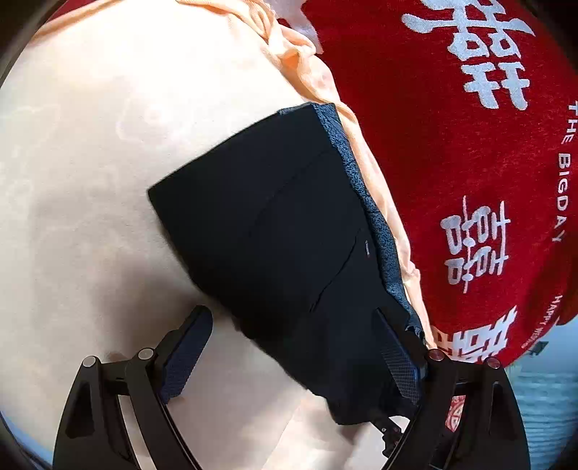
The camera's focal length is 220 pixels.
(1) Of pixel (427,247) and pixel (300,95), which is a longer way from the camera?
Solution: pixel (427,247)
(2) Which has the larger depth value, pixel (297,436) or pixel (428,157)?
Solution: pixel (428,157)
(3) Please tell me the depth of pixel (293,311) as seen from the camera. Use meters.
Solution: roughly 0.167 m
